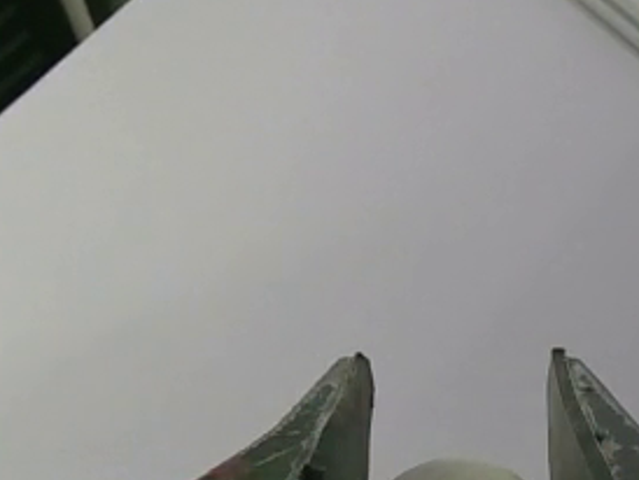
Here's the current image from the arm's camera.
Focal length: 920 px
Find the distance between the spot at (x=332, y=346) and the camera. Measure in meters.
around 0.866 metres
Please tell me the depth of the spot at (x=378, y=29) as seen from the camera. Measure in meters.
around 0.956 metres
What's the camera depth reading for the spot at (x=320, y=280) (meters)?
around 0.882 metres
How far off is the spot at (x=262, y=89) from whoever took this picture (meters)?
around 0.934 metres
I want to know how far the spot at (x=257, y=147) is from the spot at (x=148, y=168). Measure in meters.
around 0.104 metres
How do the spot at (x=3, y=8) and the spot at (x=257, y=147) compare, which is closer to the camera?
the spot at (x=257, y=147)
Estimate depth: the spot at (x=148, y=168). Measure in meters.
around 0.908 metres
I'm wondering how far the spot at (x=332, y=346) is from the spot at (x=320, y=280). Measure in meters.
around 0.063 metres
